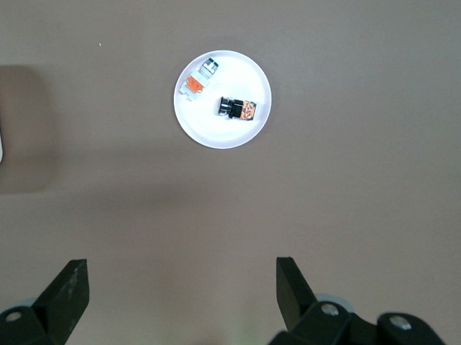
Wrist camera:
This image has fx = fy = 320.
In this image, the depth of the plate is roughly 61 cm.
The width across the plate works out to 18 cm.
